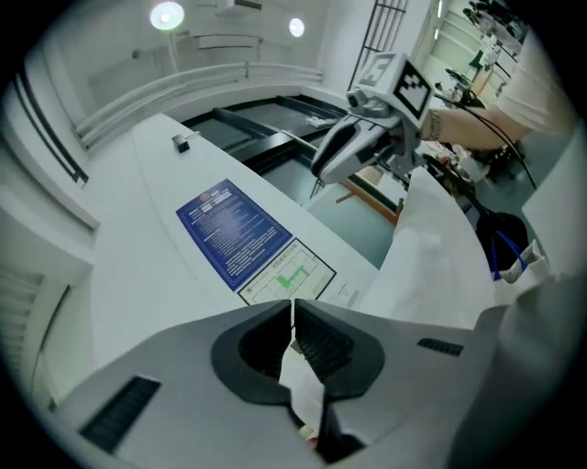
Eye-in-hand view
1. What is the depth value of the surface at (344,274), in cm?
50.6 centimeters
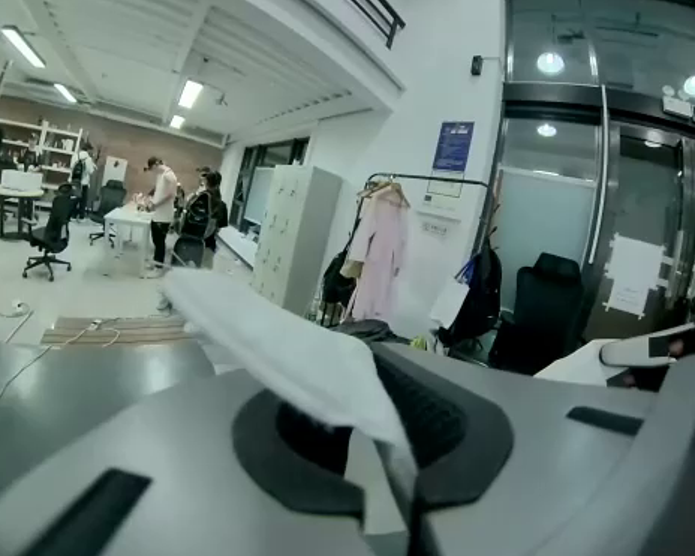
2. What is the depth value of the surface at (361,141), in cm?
226.2 centimeters
